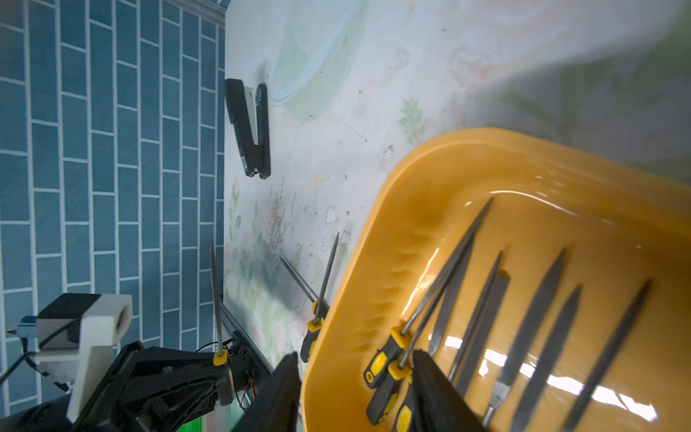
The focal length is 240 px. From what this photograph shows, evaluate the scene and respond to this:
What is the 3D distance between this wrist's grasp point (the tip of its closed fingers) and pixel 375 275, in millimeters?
77

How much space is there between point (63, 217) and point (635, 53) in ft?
2.701

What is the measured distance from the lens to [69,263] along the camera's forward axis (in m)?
0.515

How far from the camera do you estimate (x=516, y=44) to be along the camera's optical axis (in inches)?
5.64

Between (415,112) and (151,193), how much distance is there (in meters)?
0.670

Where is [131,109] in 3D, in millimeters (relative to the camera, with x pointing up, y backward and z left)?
(246, -561, 500)

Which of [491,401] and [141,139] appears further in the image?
[141,139]

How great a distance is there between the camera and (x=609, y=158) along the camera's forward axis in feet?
0.377

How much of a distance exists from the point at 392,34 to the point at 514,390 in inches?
10.27

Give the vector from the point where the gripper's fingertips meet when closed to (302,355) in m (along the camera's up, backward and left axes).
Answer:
(-0.105, -0.209, 0.057)

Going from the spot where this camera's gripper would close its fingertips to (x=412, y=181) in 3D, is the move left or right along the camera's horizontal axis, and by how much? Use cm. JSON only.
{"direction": "right", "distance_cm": 3.4}

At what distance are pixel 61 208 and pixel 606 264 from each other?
81.3cm

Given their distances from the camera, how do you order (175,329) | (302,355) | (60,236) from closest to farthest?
(302,355) → (60,236) → (175,329)

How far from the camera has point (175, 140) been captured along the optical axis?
0.620m

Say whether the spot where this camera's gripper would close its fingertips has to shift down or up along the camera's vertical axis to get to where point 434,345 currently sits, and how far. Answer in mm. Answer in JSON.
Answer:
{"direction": "down", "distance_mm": 32}

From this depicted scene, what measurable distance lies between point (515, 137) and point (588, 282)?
3.36 inches

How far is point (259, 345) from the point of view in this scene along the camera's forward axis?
1.472ft

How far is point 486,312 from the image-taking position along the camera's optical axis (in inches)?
5.93

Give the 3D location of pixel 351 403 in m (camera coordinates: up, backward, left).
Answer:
(-0.145, -0.210, -0.003)

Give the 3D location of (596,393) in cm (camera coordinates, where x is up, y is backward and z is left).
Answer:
(-7.6, -11.5, -11.9)

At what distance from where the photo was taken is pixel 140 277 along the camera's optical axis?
0.595 m

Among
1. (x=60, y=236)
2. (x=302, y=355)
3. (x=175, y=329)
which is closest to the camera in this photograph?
(x=302, y=355)

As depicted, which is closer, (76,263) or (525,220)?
(525,220)

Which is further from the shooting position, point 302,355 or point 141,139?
point 141,139

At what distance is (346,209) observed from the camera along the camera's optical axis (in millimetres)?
262

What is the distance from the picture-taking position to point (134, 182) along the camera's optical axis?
57.3cm

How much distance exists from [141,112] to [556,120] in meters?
0.769
